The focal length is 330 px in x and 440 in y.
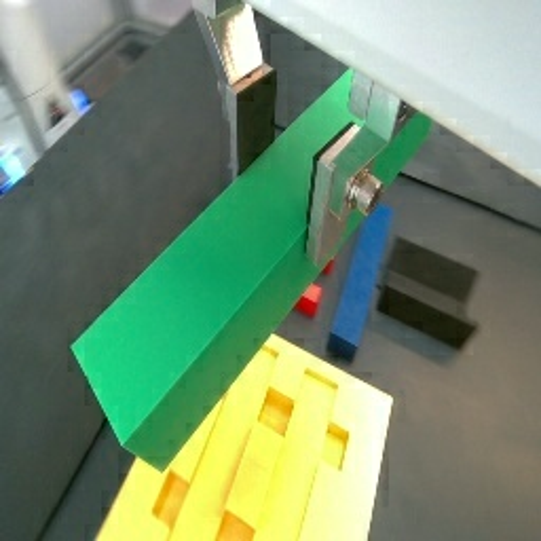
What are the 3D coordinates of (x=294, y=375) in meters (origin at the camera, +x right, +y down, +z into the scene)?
(0.035, 0.088, 0.378)

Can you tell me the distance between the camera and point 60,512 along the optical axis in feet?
1.189

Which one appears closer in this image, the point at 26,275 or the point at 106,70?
the point at 26,275

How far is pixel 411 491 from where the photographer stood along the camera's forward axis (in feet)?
1.216

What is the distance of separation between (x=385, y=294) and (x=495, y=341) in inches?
6.39

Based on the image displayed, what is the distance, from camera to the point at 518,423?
0.404 m

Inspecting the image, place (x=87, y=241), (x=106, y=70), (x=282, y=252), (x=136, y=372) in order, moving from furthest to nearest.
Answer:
(x=106, y=70) → (x=87, y=241) → (x=282, y=252) → (x=136, y=372)

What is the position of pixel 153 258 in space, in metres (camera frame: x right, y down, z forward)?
(-0.156, -0.015, 0.466)

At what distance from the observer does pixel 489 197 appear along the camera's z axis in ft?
1.836

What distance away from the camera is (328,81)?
627 mm

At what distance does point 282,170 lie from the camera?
168 millimetres

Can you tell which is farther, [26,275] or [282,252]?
[26,275]

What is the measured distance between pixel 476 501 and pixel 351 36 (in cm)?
43.4

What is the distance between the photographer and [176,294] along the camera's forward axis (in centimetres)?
13.9

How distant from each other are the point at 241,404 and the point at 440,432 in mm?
244

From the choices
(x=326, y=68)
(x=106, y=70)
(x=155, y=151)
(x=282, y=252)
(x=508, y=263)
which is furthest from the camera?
(x=106, y=70)

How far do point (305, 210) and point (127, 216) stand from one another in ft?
1.156

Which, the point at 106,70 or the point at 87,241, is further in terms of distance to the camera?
the point at 106,70

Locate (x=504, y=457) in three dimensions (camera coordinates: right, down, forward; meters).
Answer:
(0.283, 0.164, 0.387)

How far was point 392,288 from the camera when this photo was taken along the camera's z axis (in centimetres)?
44.0

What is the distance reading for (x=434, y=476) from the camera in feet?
1.239

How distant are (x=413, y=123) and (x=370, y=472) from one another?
0.259m

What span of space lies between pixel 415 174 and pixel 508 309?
225 mm
